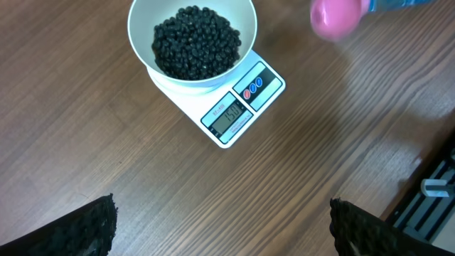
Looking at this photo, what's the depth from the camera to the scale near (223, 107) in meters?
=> Somewhere near 0.362 m.
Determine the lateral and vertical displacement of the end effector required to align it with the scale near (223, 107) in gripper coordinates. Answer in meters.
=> Go 0.007 m to the left and 0.058 m down.
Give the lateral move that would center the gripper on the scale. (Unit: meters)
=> It comes to 0.007 m to the left.
